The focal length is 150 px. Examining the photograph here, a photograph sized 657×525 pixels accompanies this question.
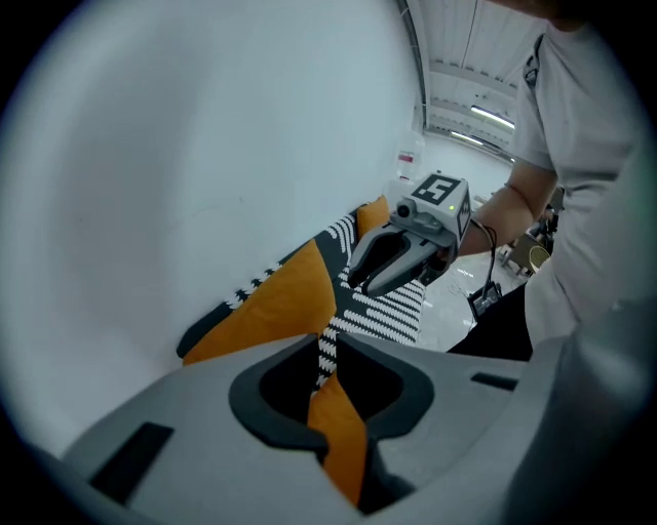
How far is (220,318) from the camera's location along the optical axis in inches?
15.72

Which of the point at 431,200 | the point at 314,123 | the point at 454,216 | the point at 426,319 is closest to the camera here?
the point at 454,216

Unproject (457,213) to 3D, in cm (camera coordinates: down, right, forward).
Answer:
(-5.5, 14.9, 14.7)

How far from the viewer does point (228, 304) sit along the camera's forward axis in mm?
433

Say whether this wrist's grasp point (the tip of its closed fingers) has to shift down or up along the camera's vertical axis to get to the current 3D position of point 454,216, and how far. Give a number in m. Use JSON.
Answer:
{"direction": "up", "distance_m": 0.104}

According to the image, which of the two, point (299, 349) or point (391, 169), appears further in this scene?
point (391, 169)

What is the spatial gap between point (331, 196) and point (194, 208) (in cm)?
62.9

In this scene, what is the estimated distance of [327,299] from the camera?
592 mm

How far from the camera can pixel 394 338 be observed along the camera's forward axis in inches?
26.42

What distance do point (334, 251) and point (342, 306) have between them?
0.30 metres

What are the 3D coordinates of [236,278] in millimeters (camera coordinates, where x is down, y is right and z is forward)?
(58, -303, 464)

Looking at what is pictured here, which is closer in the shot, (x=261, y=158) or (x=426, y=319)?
(x=261, y=158)

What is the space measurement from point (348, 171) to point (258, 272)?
734mm

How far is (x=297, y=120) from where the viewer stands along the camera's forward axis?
1.315ft

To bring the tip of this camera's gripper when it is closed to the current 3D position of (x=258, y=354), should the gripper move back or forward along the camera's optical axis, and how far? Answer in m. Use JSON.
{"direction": "back", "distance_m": 0.036}

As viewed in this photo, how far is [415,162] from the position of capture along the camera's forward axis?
4.531ft

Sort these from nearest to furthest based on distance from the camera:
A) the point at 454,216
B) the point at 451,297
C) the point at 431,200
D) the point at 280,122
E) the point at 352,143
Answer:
the point at 454,216, the point at 431,200, the point at 280,122, the point at 352,143, the point at 451,297

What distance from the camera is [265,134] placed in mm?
344

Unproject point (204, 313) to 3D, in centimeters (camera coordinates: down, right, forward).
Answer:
(16.2, -38.0, 38.8)

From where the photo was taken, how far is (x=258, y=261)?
0.53m

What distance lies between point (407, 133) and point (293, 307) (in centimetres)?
200.7

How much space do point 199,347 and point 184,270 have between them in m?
0.19

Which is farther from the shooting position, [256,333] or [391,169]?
[391,169]

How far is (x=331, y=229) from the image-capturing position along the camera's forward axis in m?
0.87

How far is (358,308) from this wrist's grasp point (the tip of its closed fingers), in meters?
0.73

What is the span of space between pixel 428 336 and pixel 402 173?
164.4 centimetres

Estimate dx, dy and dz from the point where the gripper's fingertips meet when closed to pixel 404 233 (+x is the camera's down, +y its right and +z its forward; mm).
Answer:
(-92, 97, 91)
